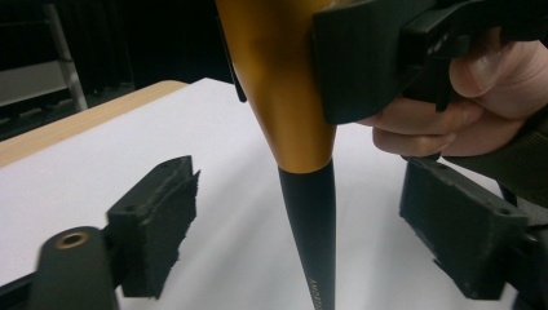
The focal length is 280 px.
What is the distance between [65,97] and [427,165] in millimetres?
2248

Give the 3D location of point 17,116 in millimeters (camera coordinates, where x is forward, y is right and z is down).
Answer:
(1667, -1537, -230)

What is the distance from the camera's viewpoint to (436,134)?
0.472ft

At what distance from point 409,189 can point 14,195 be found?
337 millimetres

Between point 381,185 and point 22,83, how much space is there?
1.78m

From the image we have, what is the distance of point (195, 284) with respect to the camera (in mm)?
206

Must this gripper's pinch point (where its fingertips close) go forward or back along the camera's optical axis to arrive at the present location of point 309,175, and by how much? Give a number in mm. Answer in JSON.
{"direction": "back", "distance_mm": 47}

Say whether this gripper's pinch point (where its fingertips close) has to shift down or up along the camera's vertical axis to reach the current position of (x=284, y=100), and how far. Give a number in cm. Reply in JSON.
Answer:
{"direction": "up", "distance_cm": 1.8}

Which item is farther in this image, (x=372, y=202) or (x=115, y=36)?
(x=115, y=36)

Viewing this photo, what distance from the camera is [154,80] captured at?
1.46 meters

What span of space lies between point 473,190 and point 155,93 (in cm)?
54.0

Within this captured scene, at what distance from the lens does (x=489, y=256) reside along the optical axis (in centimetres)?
8.3

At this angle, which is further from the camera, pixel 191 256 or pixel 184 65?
pixel 184 65

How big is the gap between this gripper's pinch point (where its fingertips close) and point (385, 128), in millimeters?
64

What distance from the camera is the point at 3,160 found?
0.34 meters

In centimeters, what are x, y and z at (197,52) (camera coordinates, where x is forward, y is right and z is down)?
(134.1, -36.9, -49.4)

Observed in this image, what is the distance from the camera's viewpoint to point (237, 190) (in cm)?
29.5

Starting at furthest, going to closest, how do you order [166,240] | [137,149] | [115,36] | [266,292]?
[115,36], [137,149], [266,292], [166,240]

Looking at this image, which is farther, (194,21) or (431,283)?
(194,21)

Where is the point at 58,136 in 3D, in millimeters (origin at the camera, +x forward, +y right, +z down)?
(390, -302, -27)

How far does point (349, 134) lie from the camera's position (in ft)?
1.34

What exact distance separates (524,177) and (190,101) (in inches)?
16.76

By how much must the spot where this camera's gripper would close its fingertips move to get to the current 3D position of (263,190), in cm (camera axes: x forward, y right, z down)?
(18.4, -2.1, 3.0)

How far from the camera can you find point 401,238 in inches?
10.16

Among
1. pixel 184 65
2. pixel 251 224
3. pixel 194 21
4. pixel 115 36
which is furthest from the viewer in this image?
pixel 115 36

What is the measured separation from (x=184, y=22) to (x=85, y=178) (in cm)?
119.8

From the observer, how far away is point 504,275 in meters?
0.09
